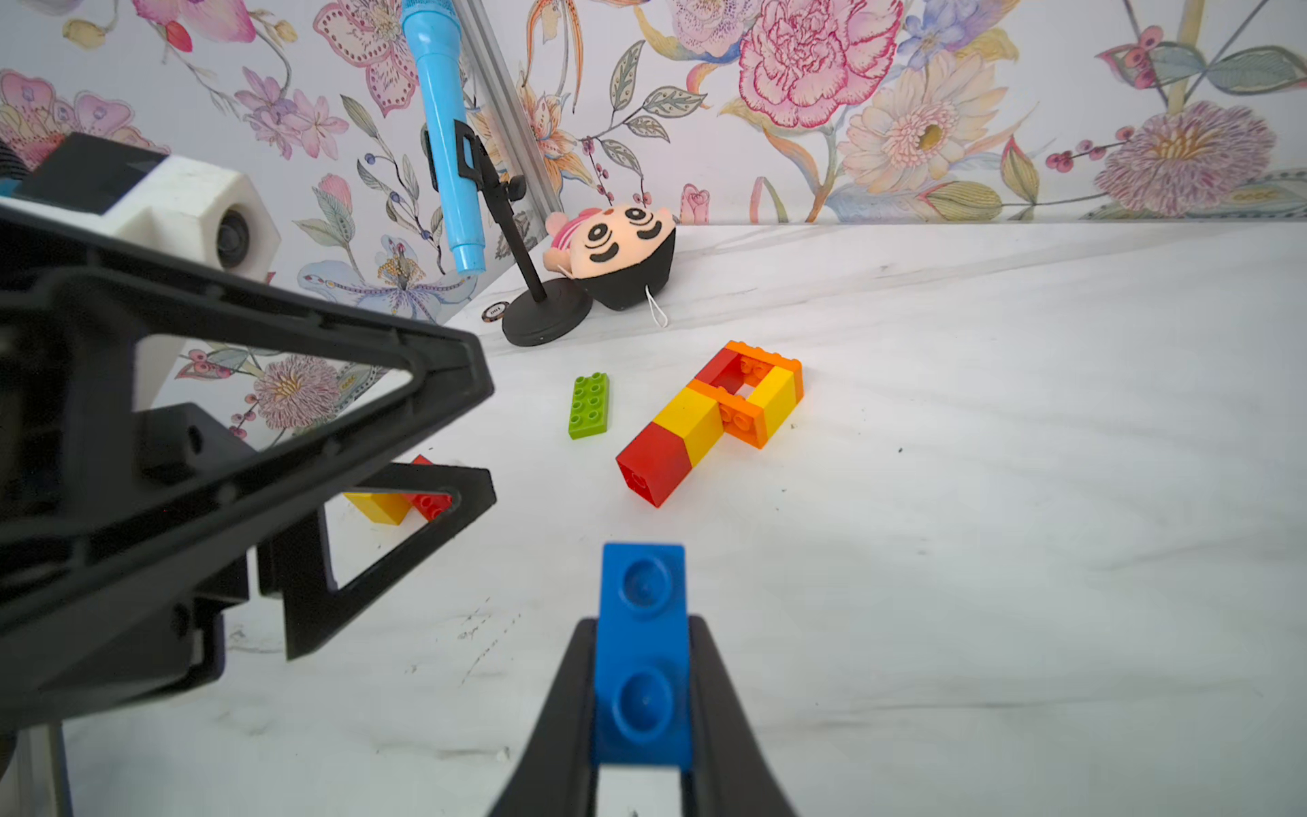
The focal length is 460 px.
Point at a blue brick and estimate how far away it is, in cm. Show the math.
Position in the image: (642, 642)
Edges: (595, 656), (689, 657)
Size in pixels = √((689 - 595)² + (657 - 656)²) = 94 px
Real size ≈ 1.6 cm
Depth = focal length · real size / size in pixels = 460 · 1.6 / 94 = 7.8 cm
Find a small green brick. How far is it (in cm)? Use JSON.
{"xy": [587, 421], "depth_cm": 39.1}
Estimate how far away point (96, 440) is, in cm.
6.7
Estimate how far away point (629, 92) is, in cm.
58.5
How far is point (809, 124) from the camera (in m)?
0.50
